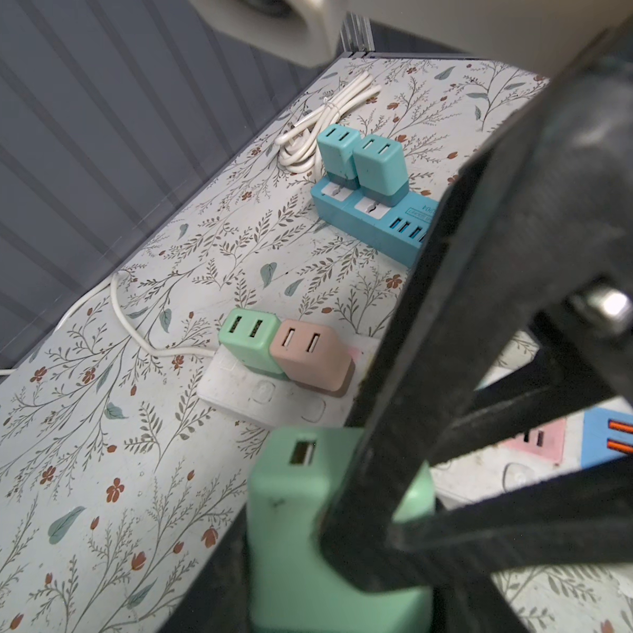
**Toward which side of the picture must the teal strip be pushed to come into line with the gripper?**
Left

**Quick check: is the plug within 40 mm of the fingertips on the gripper, as the crow flies? Return a boolean.**
True

**To head to the teal strip, should the plug move down or up in the image?**
Up

